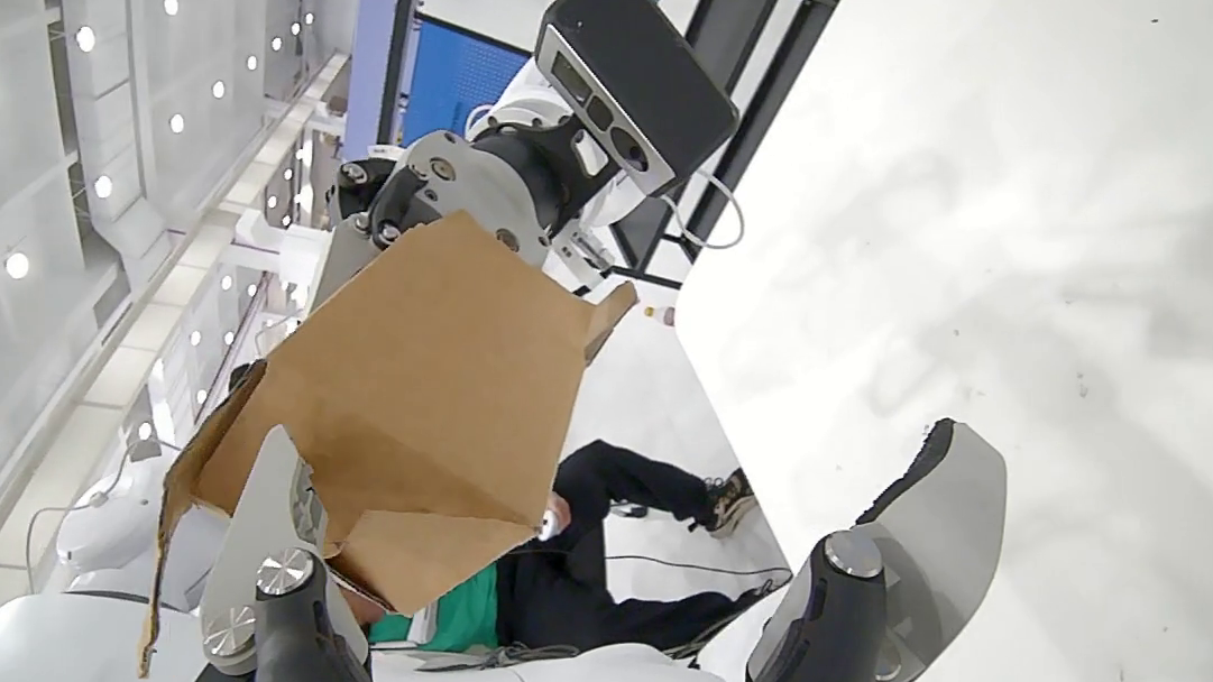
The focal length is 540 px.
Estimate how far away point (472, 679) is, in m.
0.441
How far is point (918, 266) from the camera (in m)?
0.374
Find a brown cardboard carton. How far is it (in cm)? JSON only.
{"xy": [426, 392], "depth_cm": 15.2}
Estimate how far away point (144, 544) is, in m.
0.437
